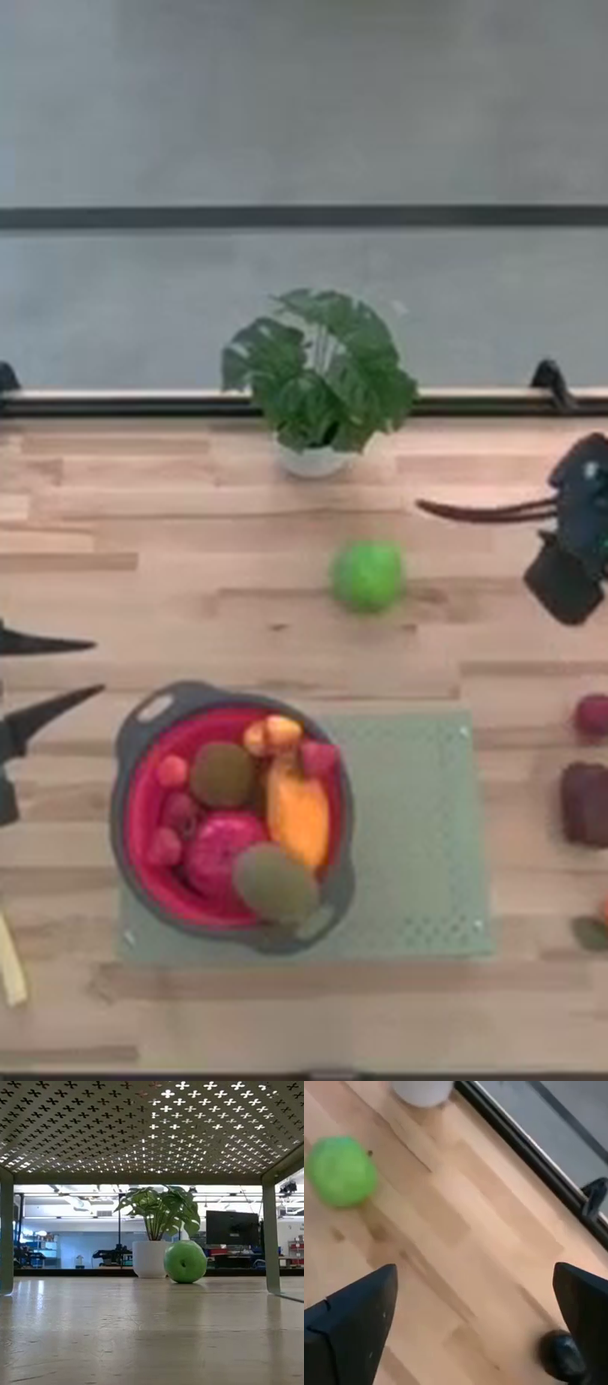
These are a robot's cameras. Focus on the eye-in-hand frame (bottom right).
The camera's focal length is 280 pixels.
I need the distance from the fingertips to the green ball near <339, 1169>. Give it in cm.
23.4
